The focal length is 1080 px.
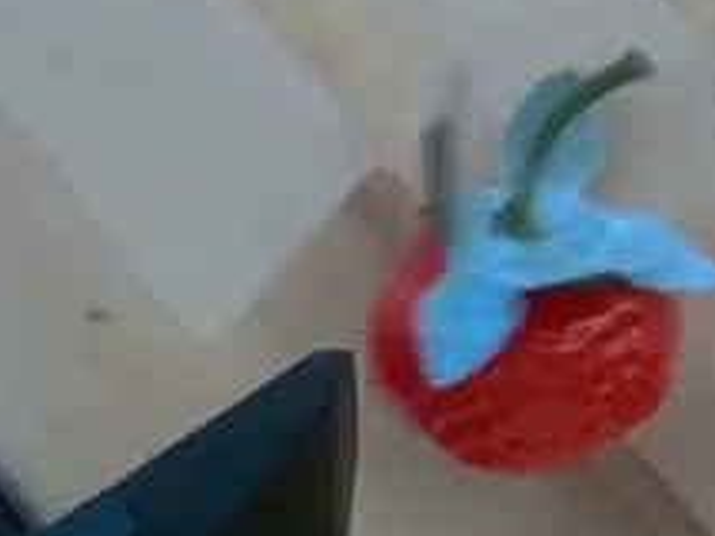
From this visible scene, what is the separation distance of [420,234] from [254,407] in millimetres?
50

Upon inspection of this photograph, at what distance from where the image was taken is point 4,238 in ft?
0.62

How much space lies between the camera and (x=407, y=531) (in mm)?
156

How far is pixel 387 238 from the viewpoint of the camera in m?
0.15

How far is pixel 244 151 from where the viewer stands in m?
0.16

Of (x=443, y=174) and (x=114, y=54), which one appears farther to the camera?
(x=114, y=54)

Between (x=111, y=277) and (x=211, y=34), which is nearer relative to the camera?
(x=211, y=34)

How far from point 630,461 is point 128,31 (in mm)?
97

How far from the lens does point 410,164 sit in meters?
0.14

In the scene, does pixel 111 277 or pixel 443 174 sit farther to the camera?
pixel 111 277

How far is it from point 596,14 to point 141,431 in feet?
0.33

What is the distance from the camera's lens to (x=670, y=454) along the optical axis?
0.432ft

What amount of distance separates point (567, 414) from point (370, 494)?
52mm

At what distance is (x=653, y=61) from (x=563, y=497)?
58 mm

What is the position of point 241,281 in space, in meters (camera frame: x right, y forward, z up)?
(-0.017, 0.163, -0.002)

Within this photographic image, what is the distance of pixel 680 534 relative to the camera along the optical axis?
13.3cm

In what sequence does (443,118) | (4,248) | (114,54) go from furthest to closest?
1. (4,248)
2. (114,54)
3. (443,118)

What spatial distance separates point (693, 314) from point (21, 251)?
4.53 inches

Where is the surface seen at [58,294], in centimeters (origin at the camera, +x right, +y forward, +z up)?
(-4.9, 18.6, -0.4)

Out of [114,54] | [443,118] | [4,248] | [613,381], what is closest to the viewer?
[613,381]

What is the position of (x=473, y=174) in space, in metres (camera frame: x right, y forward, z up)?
(0.015, 0.137, 0.012)

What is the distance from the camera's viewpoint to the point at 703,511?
0.13 metres

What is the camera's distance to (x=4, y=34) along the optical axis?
7.08 inches
